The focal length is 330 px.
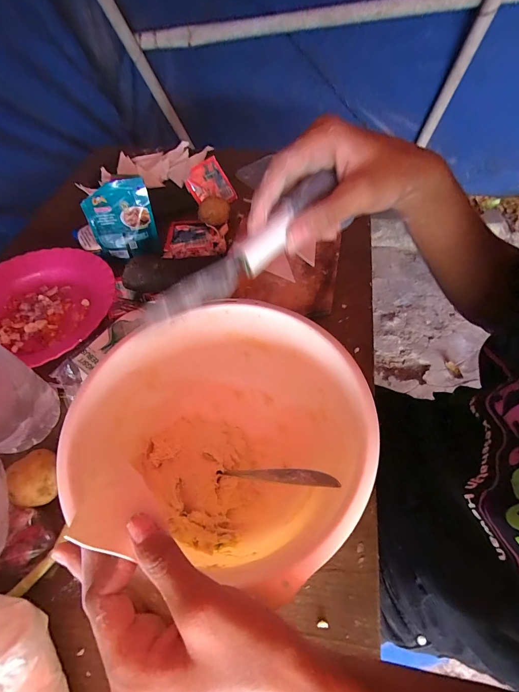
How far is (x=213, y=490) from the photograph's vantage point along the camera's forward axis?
304mm

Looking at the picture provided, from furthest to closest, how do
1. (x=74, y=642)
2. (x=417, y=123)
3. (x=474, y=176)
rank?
(x=474, y=176) > (x=417, y=123) > (x=74, y=642)

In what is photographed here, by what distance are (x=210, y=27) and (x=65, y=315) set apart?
1078 mm

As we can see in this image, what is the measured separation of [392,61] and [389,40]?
0.06 meters

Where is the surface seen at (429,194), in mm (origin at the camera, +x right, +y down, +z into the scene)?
(139, -124, 274)

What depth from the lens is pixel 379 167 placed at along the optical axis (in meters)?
0.23

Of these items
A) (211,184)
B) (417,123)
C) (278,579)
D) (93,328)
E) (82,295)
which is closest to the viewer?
(278,579)

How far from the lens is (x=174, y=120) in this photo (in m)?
1.36

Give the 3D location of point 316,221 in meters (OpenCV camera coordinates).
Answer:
(0.040, -0.087, 0.235)

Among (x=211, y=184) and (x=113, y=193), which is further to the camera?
(x=211, y=184)

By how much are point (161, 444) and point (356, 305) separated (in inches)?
11.95

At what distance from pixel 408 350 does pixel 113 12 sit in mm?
1335

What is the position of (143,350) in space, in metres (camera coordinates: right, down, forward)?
(-0.114, 0.004, 0.324)

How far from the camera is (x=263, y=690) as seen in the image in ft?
0.48

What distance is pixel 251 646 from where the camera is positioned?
0.487 feet

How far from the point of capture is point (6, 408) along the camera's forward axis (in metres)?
0.32

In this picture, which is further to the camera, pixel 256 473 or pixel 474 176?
pixel 474 176

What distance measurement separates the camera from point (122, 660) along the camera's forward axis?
0.484ft

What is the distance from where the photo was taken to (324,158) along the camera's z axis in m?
0.24

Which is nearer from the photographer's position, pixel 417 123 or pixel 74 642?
pixel 74 642

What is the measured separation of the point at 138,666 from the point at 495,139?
173.6 centimetres

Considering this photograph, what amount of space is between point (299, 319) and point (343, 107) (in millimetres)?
1228

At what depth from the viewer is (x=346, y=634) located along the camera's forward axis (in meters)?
0.26
